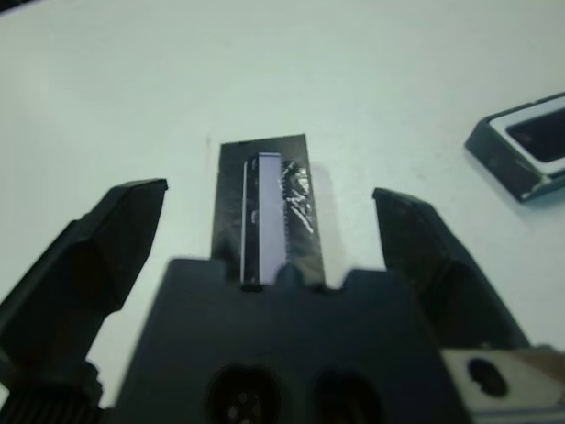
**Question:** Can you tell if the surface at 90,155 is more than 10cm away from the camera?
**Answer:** Yes.

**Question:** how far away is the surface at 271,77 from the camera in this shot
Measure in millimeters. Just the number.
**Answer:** 242

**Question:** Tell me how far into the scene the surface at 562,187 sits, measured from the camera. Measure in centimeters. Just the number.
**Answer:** 15.3

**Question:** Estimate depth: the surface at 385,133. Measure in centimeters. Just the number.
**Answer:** 19.3

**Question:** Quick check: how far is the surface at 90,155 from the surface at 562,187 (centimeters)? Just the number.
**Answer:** 32.5

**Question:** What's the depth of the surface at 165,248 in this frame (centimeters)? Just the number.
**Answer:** 16.2

